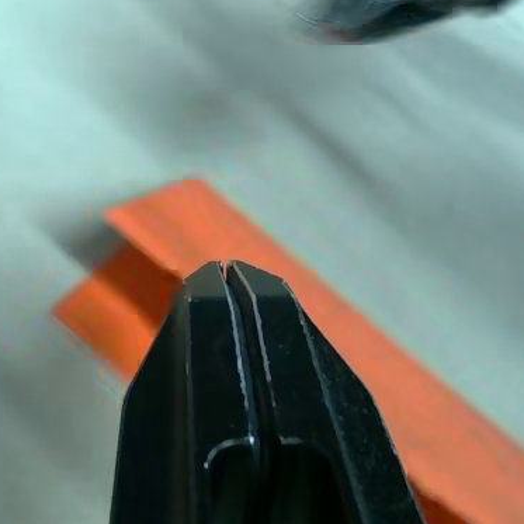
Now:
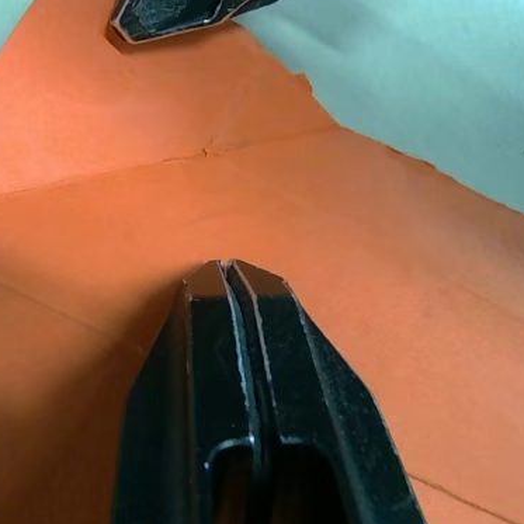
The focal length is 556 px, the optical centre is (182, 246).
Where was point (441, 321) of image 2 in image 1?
[469, 338]
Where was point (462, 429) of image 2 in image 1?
[467, 387]
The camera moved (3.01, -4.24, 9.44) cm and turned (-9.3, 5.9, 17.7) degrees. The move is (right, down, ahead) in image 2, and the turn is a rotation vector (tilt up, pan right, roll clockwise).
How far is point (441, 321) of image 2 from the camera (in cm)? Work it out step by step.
In image 1: (469, 338)
Lens distortion: small
With the camera's turn undone = (469, 338) rotated by (9.3, -5.9, -17.7) degrees = (400, 168)
Disparity in y = 168 - 321 = -153 px
Pixels from centre = 168 - 246 = -78 px
Depth = (focal length * move down - pixels from centre * move ahead) / disparity = (556 * (-4.24) - (-78) * 9.44) / (-153) = (-2357.44 - (-736.32)) / (-153) = -1621.12 / (-153) = 10.6 cm
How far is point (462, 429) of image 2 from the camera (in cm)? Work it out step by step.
In image 1: (467, 387)
Lens distortion: small
With the camera's turn undone = (467, 387) rotated by (9.3, -5.9, -17.7) degrees = (409, 213)
Disparity in y = 213 - 429 = -216 px
Pixels from centre = 213 - 246 = -33 px
Depth = (focal length * move down - pixels from centre * move ahead) / disparity = (556 * (-4.24) - (-33) * 9.44) / (-216) = (-2357.44 - (-311.52)) / (-216) = -2045.92 / (-216) = 9.5 cm
